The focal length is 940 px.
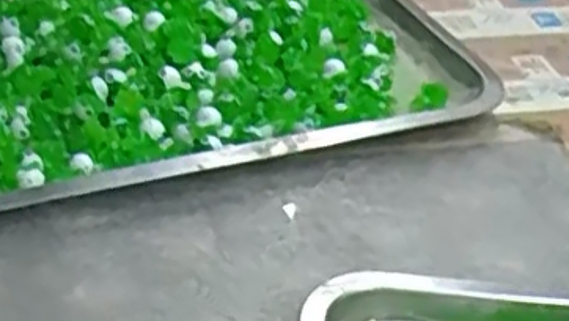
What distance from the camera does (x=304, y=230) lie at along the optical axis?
1.578 feet

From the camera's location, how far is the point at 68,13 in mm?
577

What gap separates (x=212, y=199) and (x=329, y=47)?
6.00 inches

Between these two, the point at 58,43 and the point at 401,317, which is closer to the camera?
the point at 401,317

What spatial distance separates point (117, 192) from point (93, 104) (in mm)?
71

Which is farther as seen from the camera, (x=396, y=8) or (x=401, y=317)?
(x=396, y=8)

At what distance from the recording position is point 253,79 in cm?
55.0

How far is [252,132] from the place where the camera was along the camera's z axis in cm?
52.3

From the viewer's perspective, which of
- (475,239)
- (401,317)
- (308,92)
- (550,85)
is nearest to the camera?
(401,317)

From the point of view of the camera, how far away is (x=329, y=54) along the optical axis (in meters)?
0.591

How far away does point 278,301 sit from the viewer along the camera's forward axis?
1.431ft

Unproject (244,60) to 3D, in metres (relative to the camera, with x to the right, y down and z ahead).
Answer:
(-0.025, -0.061, 0.574)

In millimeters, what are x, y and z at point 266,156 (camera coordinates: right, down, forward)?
(-10, -2, 507)

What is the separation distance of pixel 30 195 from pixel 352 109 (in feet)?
0.656

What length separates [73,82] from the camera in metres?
0.527

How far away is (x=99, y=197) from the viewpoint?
0.470m

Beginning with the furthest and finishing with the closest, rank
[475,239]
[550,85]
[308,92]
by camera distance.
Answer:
[550,85]
[308,92]
[475,239]

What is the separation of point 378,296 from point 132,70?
0.218 meters

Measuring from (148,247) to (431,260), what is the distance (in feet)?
0.459

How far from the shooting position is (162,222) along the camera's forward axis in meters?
0.479

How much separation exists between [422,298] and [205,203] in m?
0.127

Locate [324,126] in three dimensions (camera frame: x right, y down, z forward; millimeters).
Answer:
(22, -19, 535)

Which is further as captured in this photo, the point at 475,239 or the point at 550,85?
the point at 550,85
